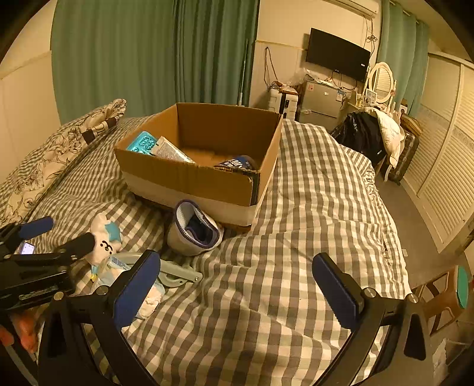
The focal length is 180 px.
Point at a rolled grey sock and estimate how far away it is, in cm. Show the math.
Location: (193, 232)
Edges: (172, 216), (210, 251)
Size in pixels = sqrt((210 - 172)**2 + (251 - 216)**2) = 52 px
True size ~ 5.3 cm
Distance from the camera = focal length * true size / size in pixels = 180 * 5.3 / 52 = 18.3 cm
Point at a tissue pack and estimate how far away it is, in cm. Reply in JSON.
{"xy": [118, 267], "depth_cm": 14.2}
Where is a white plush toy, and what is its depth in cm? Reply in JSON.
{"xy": [105, 240], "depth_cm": 16.5}
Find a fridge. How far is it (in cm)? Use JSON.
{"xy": [321, 101], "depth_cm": 141.3}
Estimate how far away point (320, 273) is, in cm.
9.0
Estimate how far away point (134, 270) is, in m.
0.076
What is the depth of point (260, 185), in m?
0.196
